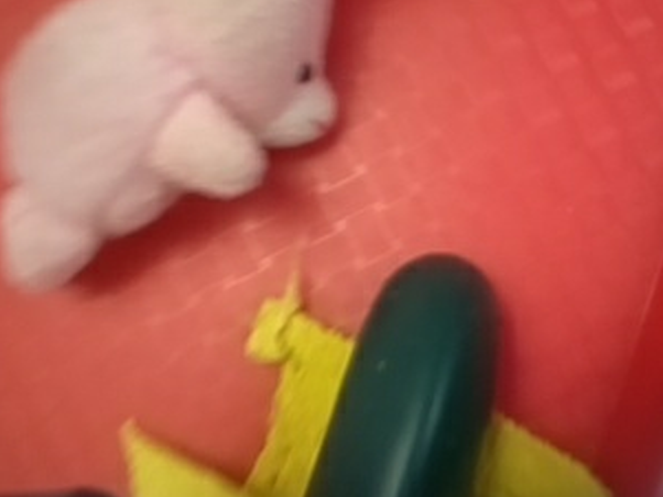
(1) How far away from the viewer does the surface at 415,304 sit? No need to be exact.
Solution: Estimated at 5 inches.
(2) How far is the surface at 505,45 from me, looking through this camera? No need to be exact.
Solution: Depth: 6 inches.
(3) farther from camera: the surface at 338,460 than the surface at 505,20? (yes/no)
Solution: no
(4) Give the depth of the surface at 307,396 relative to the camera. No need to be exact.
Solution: Roughly 5 inches from the viewpoint.
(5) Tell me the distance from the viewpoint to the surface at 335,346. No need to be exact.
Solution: Somewhere near 5 inches.
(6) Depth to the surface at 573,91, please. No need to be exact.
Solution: 5 inches.
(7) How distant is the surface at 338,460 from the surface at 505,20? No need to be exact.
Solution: Around 4 inches.
